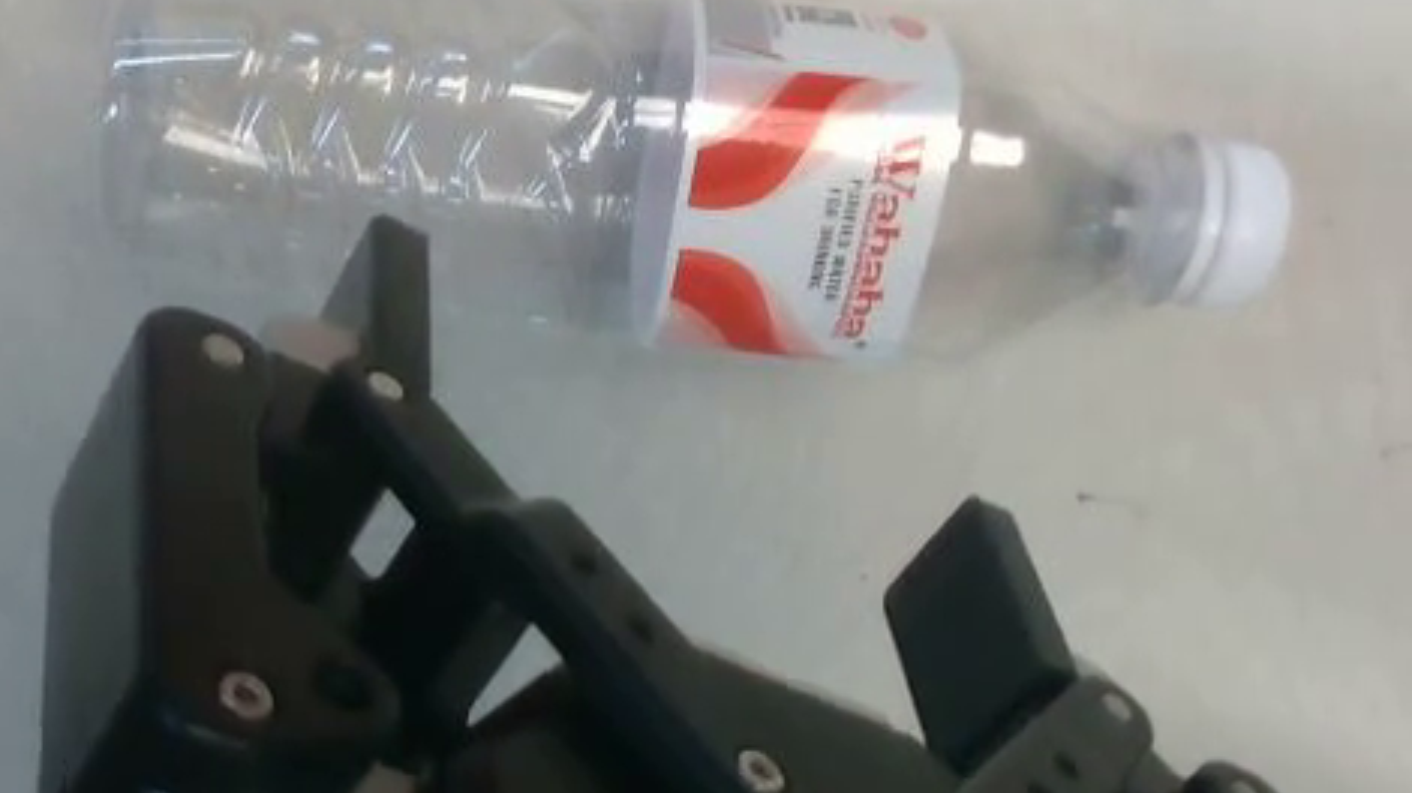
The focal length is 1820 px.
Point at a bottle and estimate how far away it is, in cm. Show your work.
Position in the image: (734, 166)
Edges: (105, 105), (1286, 226)
Apparent span = √((1286 − 105)² + (226 − 105)²) = 1187 px
Real span ≈ 22.4 cm
Distance = focal length × real span ÷ apparent span = 1820 × 22.4 ÷ 1187 = 34.3 cm
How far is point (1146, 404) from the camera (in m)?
0.425
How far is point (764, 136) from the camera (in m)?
0.331
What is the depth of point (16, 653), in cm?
47.8
